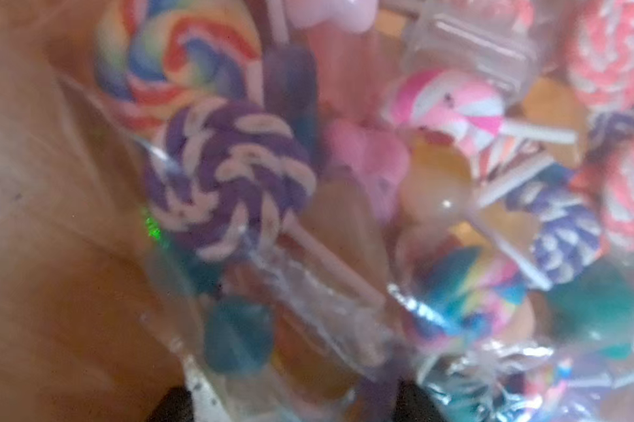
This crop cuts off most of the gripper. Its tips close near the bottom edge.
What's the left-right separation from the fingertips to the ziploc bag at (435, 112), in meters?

0.027 m right

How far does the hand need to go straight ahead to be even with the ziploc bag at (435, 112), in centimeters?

approx. 1.4 cm

